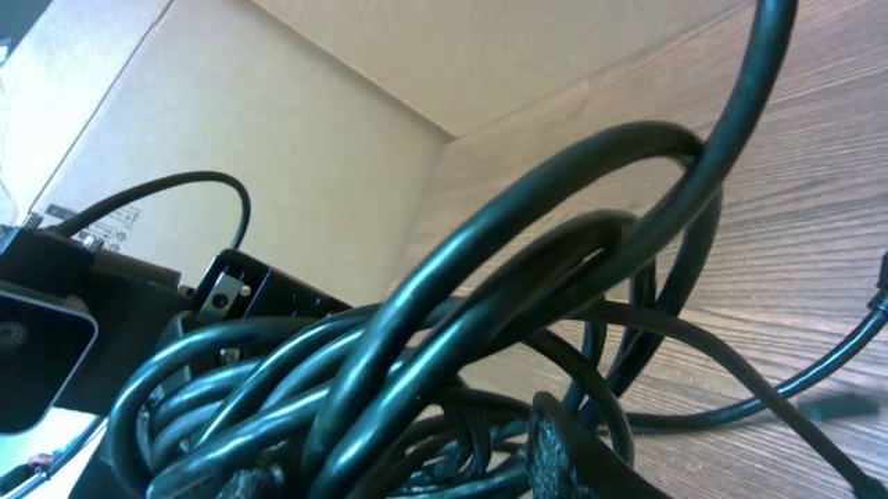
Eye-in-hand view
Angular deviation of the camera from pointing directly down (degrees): 65°
